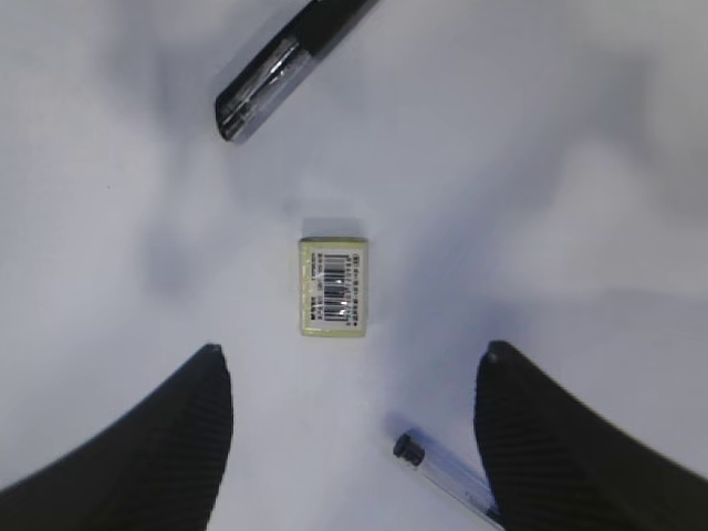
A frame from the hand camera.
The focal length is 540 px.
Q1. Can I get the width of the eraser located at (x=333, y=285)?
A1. Somewhere near 2.2 cm.

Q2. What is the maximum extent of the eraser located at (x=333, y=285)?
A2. Roughly 3.2 cm.

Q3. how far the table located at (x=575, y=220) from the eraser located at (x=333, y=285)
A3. Around 8.1 cm, point to point.

